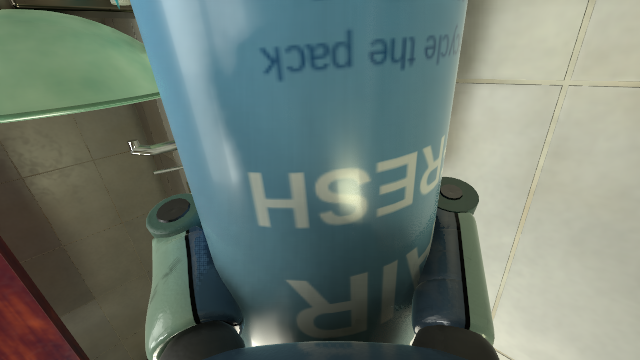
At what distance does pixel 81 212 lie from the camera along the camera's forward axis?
46.89 inches

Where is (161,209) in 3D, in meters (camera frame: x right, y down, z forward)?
(-0.037, 0.007, 0.062)

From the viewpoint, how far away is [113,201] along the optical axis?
1.266 meters

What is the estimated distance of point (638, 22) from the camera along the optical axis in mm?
181

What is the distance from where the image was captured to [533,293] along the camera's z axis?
0.957 ft

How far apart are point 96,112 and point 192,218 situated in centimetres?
144.9

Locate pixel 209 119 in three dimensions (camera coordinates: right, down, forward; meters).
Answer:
(-0.013, -0.007, 0.031)

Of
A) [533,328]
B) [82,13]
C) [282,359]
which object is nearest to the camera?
[282,359]

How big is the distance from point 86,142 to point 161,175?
12.56 inches

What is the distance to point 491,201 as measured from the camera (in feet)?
0.945

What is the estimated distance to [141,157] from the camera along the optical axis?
1.302 meters

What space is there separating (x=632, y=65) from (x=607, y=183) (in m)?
0.090

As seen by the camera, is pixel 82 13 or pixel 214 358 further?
pixel 82 13

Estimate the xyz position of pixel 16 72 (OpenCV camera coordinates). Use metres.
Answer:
(-0.406, -0.144, 0.359)

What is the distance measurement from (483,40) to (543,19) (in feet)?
0.139

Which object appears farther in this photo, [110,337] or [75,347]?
[110,337]

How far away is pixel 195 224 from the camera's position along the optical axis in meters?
0.061

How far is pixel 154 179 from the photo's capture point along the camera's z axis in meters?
1.369

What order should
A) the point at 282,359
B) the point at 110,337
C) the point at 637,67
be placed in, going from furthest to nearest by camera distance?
the point at 110,337, the point at 637,67, the point at 282,359

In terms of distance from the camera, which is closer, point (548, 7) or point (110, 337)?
point (548, 7)

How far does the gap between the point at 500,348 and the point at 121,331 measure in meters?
1.811

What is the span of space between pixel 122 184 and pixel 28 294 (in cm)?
66.6

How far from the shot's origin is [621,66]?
0.193 meters
